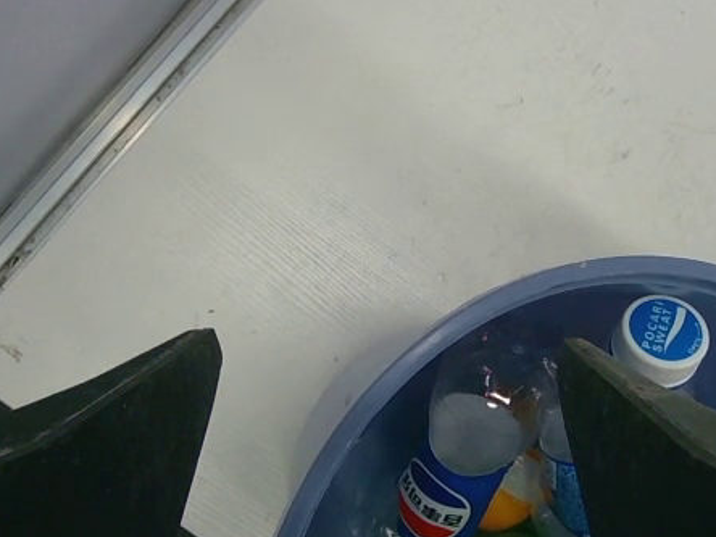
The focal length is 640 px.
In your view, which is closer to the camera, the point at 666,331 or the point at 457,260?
the point at 666,331

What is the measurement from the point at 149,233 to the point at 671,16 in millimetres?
448

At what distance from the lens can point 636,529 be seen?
0.098 meters

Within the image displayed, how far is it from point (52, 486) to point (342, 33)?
0.436 m

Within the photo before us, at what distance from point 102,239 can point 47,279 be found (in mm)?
43

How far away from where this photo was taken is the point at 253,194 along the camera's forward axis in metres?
0.450

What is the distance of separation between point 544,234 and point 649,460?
0.400 metres

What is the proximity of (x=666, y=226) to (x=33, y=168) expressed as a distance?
477 millimetres

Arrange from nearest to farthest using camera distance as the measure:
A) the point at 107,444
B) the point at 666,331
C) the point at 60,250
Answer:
the point at 107,444
the point at 666,331
the point at 60,250

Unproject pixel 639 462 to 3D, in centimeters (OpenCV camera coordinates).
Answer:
(4.5, 3.1, 9.7)

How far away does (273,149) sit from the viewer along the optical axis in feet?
1.493

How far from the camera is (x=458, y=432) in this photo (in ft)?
1.010

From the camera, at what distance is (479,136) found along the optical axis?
47.7cm

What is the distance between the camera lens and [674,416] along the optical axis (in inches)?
3.58

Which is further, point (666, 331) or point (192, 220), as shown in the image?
point (192, 220)

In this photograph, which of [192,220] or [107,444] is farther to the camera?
[192,220]

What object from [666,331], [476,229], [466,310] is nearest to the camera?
[466,310]

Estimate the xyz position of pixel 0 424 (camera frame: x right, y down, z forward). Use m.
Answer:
(-0.050, 0.022, 0.092)

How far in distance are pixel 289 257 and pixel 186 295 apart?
0.074 metres

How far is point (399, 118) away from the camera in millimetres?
470

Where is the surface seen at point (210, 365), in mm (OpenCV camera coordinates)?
(-34, 22, 150)

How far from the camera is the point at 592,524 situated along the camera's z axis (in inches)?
4.75

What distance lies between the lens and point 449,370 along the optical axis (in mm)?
295
